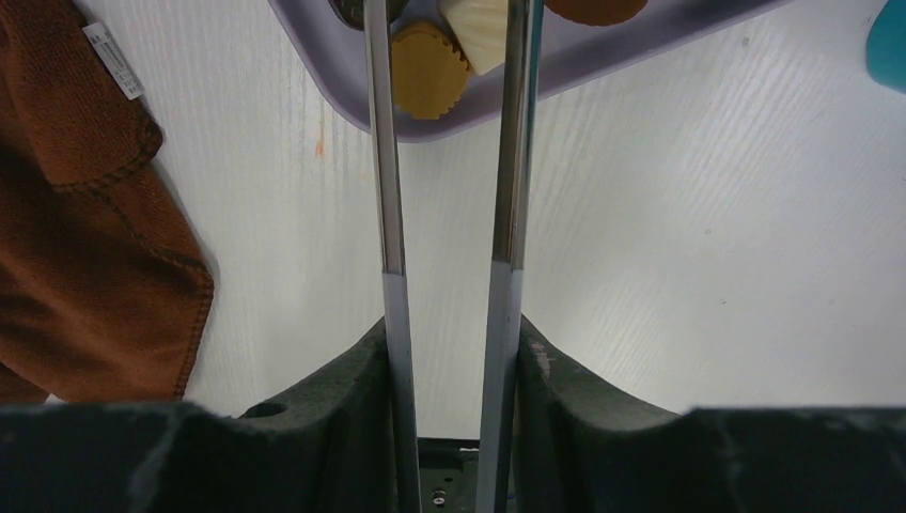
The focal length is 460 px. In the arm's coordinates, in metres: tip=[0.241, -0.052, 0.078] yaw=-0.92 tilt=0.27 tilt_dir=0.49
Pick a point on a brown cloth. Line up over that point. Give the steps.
Brown cloth: pixel (87, 267)
Spot straight below the gripper: (448, 210)
Gap right in the picture ≈ -0.148 m
Gap up in the picture ≈ -0.008 m
Picture right, in the arm's axes = (cos(yaw), sin(yaw)) = (cos(-0.92), sin(-0.92)) = (0.606, -0.796)
Picture up, in the arm's axes = (-sin(yaw), cos(yaw)) = (0.796, 0.606)
Move = gap right · picture right + gap up · picture up = -0.148 · (0.606, -0.796) + (-0.008) · (0.796, 0.606) = (-0.096, 0.113) m
Target = tip + move = (0.241, -0.052) + (-0.096, 0.113) = (0.145, 0.061) m
Length of the move = √((-0.096)² + 0.113²) = 0.148 m
Lined up before the move (within 0.02 m)? 0.148 ≥ 0.02, so no
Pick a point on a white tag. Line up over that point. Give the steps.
White tag: pixel (113, 61)
Spot straight below the gripper: (448, 210)
Gap right in the picture ≈ -0.114 m
Gap up in the picture ≈ 0.067 m
Picture right, in the arm's axes = (cos(yaw), sin(yaw)) = (cos(-0.92), sin(-0.92)) = (0.606, -0.796)
Picture up, in the arm's axes = (-sin(yaw), cos(yaw)) = (0.796, 0.606)
Move = gap right · picture right + gap up · picture up = -0.114 · (0.606, -0.796) + 0.067 · (0.796, 0.606) = (-0.016, 0.131) m
Target = tip + move = (0.241, -0.052) + (-0.016, 0.131) = (0.225, 0.079) m
Length of the move = √((-0.016)² + 0.131²) = 0.132 m
Lined up before the move (within 0.02 m)? 0.132 ≥ 0.02, so no
